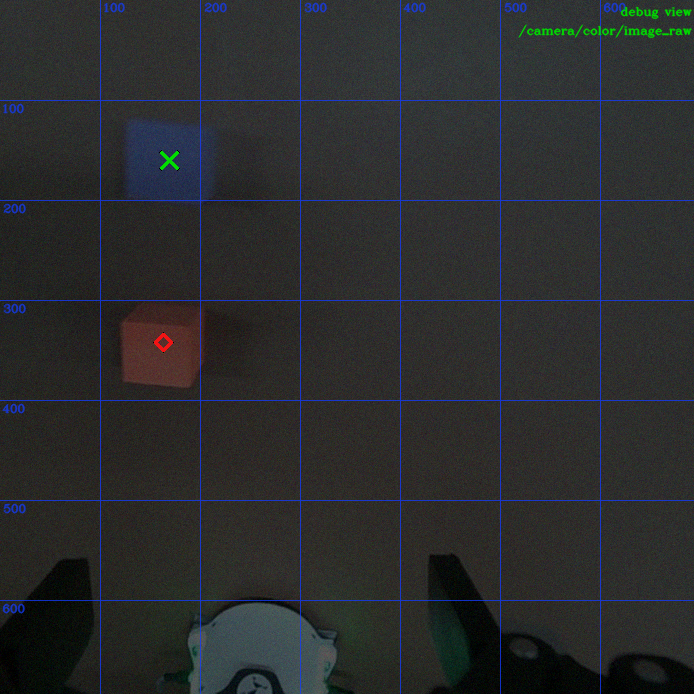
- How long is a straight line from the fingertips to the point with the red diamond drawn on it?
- roughly 0.375 metres
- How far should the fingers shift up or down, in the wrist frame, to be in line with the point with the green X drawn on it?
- Go 0.181 metres up.
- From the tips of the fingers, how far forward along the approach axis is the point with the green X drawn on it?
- 0.315 metres.
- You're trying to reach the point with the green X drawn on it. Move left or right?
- Hmm, left.
